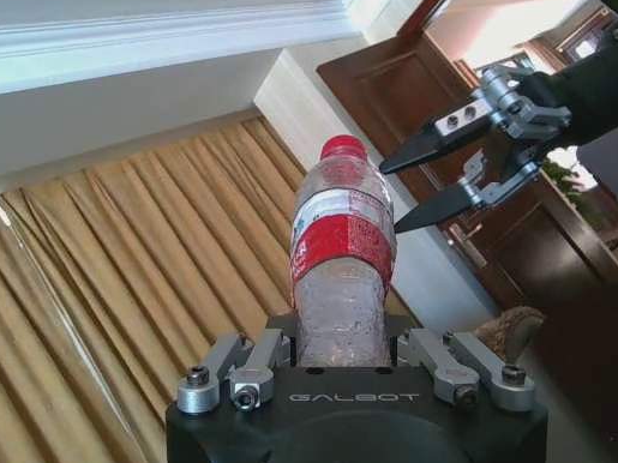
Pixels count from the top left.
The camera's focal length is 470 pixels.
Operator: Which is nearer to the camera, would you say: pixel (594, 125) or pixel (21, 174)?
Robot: Pixel (594, 125)
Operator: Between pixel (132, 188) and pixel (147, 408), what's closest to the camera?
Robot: Pixel (147, 408)
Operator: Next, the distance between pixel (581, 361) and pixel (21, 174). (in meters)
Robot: 2.35 metres
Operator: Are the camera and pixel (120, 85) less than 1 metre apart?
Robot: No
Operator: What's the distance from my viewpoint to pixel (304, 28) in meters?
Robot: 2.64 metres
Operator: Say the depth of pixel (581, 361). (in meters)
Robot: 0.66 metres
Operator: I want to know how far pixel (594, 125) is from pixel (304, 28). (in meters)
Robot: 2.60 metres
